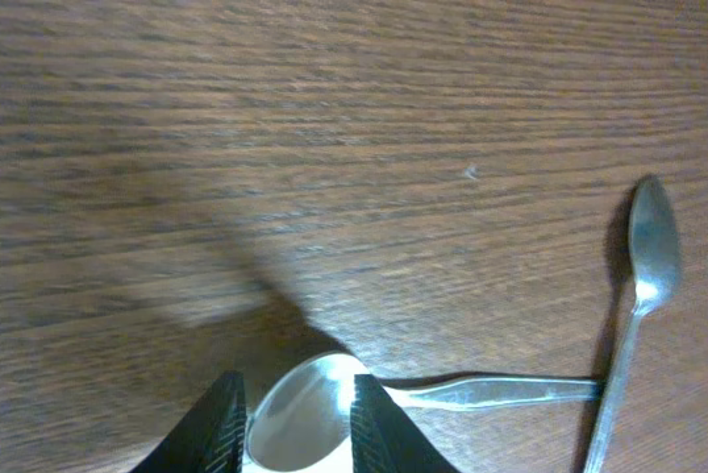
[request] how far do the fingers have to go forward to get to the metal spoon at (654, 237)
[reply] Still 6.8 centimeters.
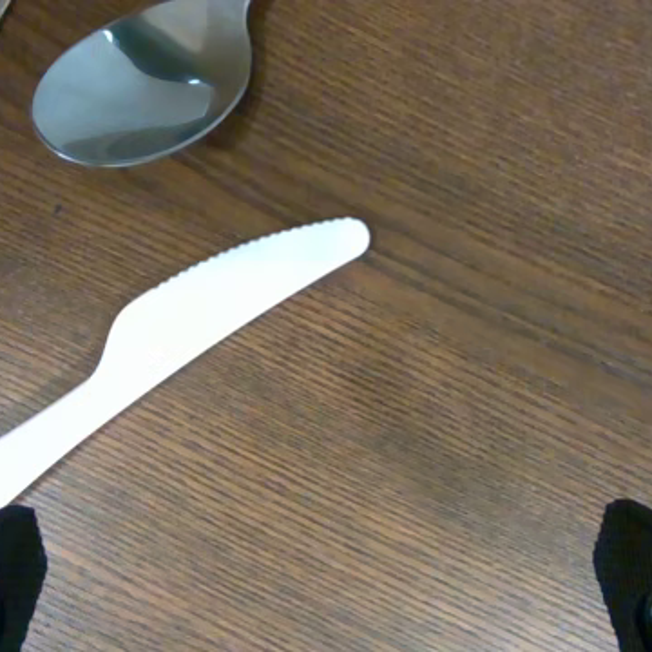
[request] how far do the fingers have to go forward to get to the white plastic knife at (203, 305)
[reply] Still 7.6 centimeters.
